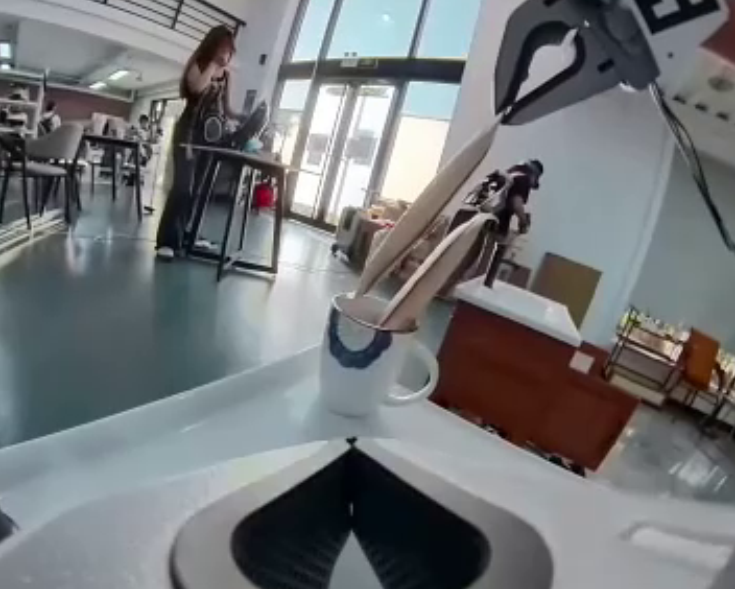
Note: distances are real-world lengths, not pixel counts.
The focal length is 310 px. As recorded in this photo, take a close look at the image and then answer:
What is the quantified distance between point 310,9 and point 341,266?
517.7 centimetres

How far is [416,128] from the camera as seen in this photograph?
393.3 centimetres

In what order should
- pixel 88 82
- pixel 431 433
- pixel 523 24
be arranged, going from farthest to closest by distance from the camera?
1. pixel 88 82
2. pixel 431 433
3. pixel 523 24

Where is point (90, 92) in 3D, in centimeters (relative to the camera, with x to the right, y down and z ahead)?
(-566.7, -414.2, 446.9)

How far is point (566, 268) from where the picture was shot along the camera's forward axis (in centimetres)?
295.5

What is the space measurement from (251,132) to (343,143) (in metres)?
3.160

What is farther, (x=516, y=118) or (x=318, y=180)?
(x=318, y=180)

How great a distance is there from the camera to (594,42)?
6.61 inches

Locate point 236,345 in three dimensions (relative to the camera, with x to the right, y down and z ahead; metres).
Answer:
(-0.532, 0.212, 1.227)

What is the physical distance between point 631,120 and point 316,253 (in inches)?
141.05

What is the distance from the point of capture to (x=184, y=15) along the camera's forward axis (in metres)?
3.848

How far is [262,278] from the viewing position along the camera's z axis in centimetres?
205.4

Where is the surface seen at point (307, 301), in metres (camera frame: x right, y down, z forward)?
(-0.369, 0.046, 1.934)

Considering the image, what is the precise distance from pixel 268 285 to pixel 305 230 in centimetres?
247.8

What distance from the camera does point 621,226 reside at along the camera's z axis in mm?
2648

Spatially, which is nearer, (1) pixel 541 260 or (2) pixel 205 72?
(2) pixel 205 72

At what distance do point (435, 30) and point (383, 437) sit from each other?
5.049 metres

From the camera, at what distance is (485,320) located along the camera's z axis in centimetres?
97.2

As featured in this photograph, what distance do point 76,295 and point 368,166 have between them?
3.949 metres

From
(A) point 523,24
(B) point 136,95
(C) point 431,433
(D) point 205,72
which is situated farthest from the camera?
(B) point 136,95

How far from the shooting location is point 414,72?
147.79 inches

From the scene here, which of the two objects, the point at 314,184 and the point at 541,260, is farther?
the point at 314,184

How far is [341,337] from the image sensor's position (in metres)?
0.247
